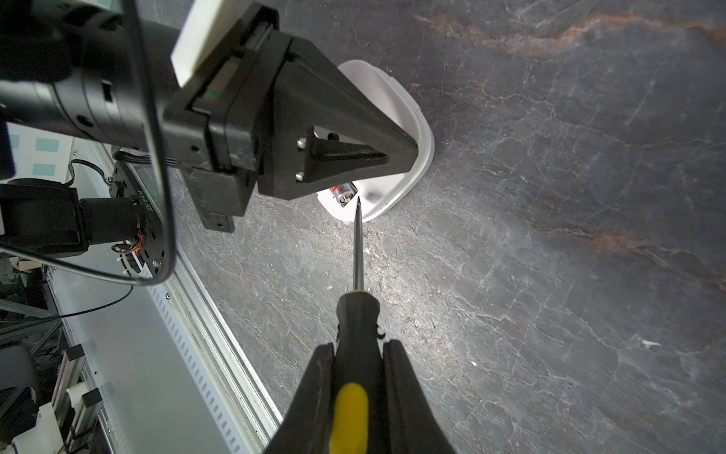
**Question:** What's the depth to the screwdriver at (358, 244)? [centimeters] Don't use digits.
**Answer:** Fourteen centimetres.

**Question:** Please report the distance between the lens and the point at (64, 288). [centimeters] Don't use digits.
**Answer:** Sixty-four centimetres.

**Question:** Where along the depth axis is the point at (427, 78), counting from the camera? [centimeters] Don't use digits.
**Answer:** Eighteen centimetres.

**Question:** Quick one: how much further out is the point at (518, 358) than the point at (633, 76)? [centimeters] Don't use digits.
**Answer:** Four centimetres.

**Question:** does the camera sit more than 50 centimetres from the point at (205, 251)
Answer yes or no.
**Answer:** No.

**Question:** 4 centimetres — is the point at (384, 417) closer than that to the camera? Answer yes or no.
**Answer:** No.

**Question:** I'd like to know the distance between the screwdriver at (358, 244) and the point at (237, 360). [centimeters] Don't use digits.
**Answer:** Twenty-eight centimetres.

